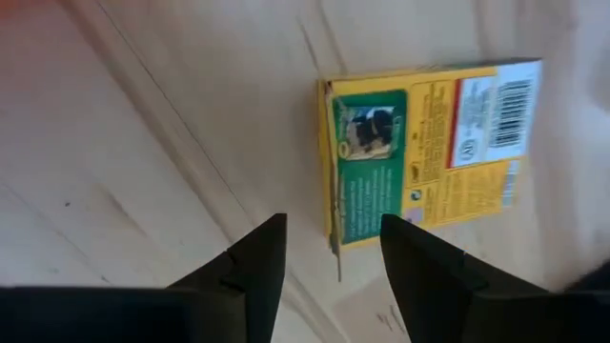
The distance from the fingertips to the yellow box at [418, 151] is 5.1 centimetres.
